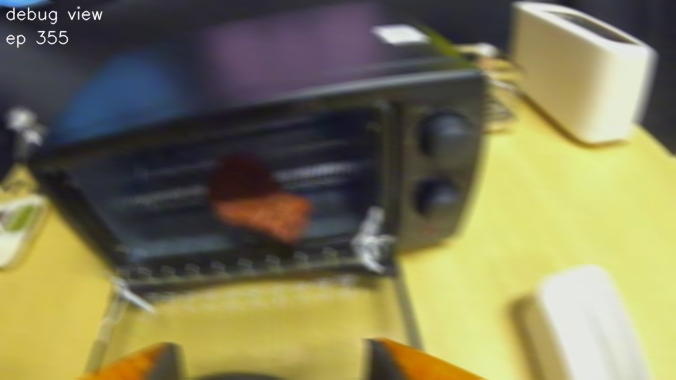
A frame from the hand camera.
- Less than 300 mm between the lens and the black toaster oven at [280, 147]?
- no
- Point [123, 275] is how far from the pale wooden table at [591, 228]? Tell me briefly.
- ~477 mm
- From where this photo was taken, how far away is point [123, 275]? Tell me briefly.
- I'd say 300 mm.
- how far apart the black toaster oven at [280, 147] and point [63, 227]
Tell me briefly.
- 322 mm or so.
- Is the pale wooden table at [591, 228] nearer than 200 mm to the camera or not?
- no
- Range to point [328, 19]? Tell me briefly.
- Its depth is about 329 mm.
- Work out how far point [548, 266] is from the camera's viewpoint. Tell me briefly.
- Around 313 mm.
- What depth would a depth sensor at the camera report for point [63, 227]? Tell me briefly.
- I'd estimate 406 mm.
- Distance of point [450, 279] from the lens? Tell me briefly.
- It's 317 mm away.
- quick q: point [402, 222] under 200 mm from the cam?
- no
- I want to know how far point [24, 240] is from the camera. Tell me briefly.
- About 383 mm.
